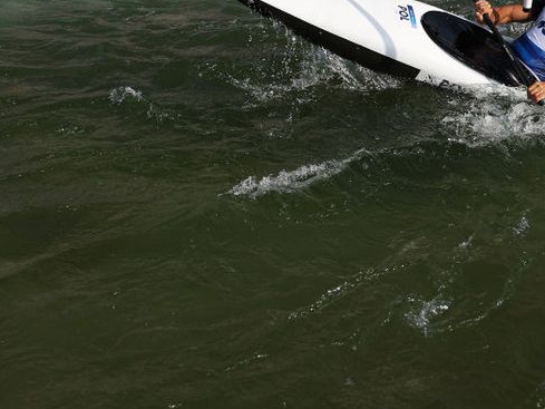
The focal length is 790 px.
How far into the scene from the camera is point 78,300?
3342 millimetres

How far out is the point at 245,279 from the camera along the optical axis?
11.3 feet

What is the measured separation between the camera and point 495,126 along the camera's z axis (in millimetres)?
4837

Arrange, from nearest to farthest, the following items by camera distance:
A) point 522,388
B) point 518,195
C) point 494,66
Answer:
point 522,388 < point 518,195 < point 494,66

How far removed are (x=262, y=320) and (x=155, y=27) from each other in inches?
154

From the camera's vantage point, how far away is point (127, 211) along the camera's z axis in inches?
156

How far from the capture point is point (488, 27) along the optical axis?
17.0ft

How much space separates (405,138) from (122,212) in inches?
69.0

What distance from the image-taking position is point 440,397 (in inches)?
111

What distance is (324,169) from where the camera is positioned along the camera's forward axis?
4.32 meters

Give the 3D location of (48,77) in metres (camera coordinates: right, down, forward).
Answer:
(-1.49, -0.86, 5.54)

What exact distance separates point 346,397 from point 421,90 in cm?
299

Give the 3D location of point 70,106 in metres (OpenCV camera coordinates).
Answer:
(-1.23, -0.61, 5.08)

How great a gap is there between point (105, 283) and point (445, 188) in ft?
5.93

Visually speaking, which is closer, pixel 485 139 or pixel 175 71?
pixel 485 139

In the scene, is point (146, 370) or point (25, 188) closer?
point (146, 370)

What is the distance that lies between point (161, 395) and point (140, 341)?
12.2 inches

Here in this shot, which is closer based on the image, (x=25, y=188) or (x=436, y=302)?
(x=436, y=302)

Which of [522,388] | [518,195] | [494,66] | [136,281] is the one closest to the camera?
[522,388]

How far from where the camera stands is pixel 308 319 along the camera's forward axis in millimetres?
3184

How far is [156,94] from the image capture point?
17.4ft

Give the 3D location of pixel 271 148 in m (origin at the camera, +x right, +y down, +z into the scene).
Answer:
(0.00, -0.32, 4.59)

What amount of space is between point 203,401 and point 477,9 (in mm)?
3457
